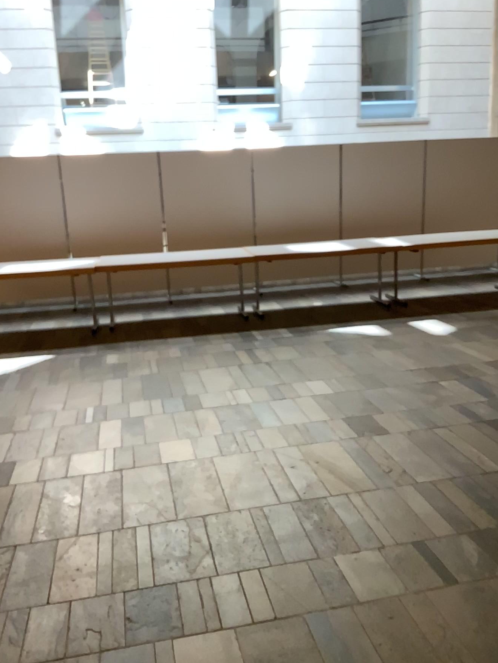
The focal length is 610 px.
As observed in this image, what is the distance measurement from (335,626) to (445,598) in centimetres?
44

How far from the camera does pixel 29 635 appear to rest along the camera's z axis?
7.16 ft

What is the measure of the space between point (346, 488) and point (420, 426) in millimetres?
918

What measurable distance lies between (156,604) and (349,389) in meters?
2.47

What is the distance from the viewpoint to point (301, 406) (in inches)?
165

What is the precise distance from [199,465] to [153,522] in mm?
590

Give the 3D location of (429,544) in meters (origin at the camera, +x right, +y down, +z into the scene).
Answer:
(0.76, 0.90, 2.60)

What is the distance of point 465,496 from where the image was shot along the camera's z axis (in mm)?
2958

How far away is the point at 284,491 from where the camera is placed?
3.08 m

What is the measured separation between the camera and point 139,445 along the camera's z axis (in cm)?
368

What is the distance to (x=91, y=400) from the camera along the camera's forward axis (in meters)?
4.47

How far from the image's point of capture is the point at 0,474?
3395 millimetres

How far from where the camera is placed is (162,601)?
2321 mm

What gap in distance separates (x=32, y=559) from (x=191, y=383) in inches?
88.6

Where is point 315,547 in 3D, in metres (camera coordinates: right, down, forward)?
(0.28, 0.92, 2.61)

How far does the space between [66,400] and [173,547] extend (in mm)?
2145

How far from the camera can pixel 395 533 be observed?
8.82 ft

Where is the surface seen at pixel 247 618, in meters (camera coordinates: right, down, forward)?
(-0.01, 1.03, 2.22)
